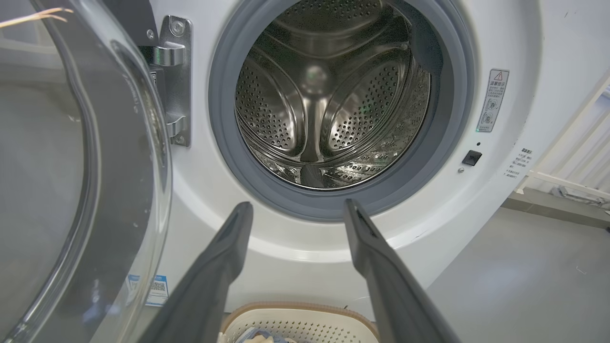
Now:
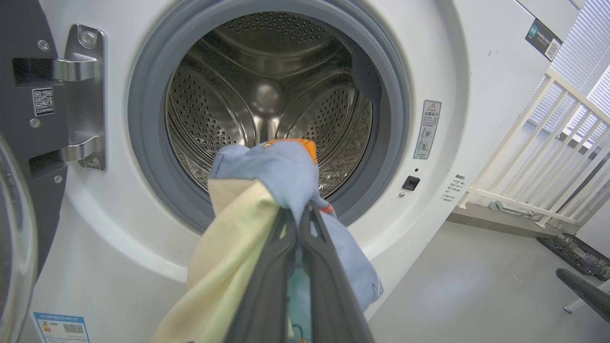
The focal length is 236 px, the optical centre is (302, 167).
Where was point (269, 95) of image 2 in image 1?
[318, 77]
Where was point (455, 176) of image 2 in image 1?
[522, 150]
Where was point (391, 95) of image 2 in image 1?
[454, 66]
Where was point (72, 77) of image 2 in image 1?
[168, 62]
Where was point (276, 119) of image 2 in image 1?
[324, 100]
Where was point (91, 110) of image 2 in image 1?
[180, 93]
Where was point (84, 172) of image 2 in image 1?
[172, 148]
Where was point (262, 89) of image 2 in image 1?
[311, 71]
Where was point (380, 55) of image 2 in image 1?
[445, 24]
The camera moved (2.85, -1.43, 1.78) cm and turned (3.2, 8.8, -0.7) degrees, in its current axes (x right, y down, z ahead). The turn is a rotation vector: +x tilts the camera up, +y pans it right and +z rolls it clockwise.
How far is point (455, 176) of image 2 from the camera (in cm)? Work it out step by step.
Same point in image 1: (522, 150)
Lens distortion: too large to triangulate
Depth by eye ~ 33.7 cm
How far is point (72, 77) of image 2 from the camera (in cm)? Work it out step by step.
Same point in image 1: (168, 62)
Lens distortion: too large to triangulate
Depth by eye ~ 17.7 cm
